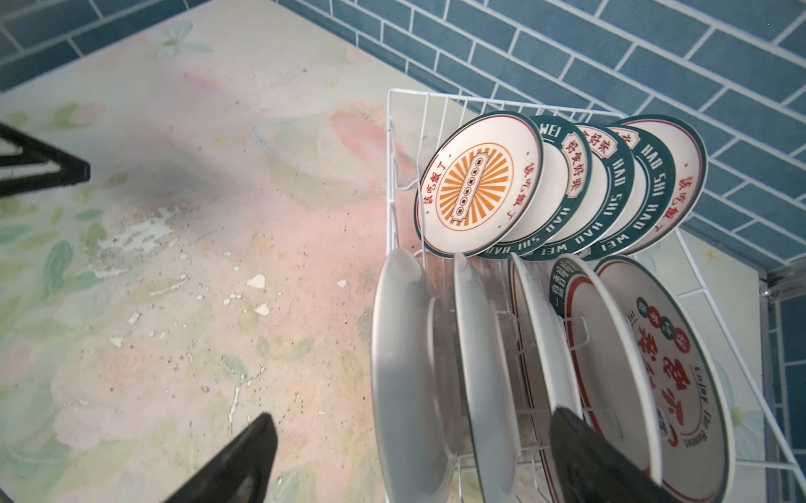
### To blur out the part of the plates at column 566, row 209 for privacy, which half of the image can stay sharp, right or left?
left

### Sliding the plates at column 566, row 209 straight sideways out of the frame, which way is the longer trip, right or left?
left

